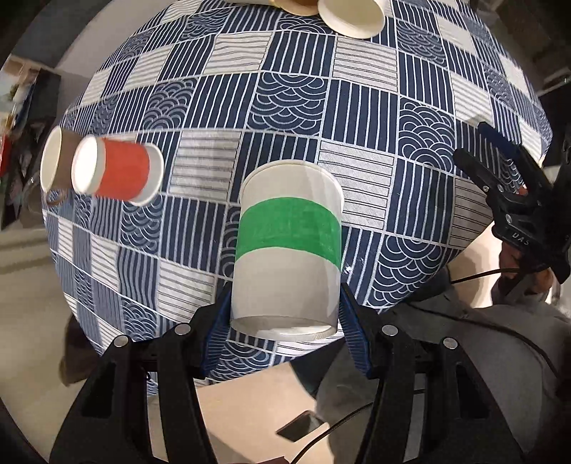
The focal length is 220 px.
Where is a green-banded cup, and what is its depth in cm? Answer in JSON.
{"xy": [287, 246], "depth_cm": 9.8}
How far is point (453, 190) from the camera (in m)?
0.177
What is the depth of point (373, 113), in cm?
18.1
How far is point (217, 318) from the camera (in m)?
0.084
